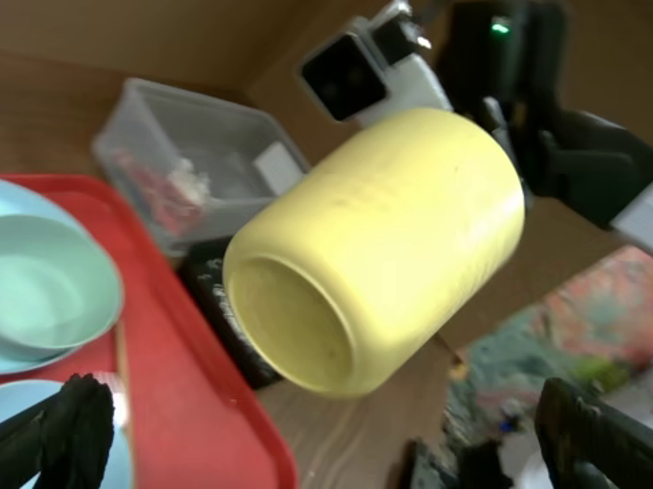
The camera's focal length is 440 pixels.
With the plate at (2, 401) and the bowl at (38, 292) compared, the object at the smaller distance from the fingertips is the plate.
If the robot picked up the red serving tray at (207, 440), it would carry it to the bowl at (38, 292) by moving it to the left in the frame.
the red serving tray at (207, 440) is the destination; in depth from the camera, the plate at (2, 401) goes farther
